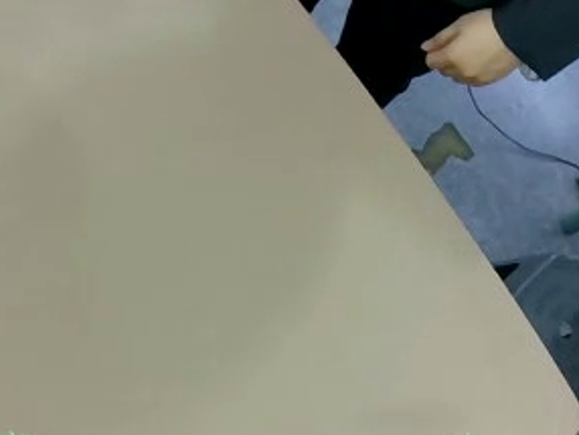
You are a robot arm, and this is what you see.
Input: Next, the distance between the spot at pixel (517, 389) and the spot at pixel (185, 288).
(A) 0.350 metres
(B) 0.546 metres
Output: A
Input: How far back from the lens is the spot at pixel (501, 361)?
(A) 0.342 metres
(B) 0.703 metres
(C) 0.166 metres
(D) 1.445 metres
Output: B
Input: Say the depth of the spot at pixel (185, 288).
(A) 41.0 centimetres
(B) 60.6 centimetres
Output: B
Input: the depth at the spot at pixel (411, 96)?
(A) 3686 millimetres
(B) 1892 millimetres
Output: B
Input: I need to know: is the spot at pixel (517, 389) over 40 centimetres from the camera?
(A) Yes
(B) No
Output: A
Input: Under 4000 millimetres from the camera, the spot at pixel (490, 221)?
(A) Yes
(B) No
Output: A
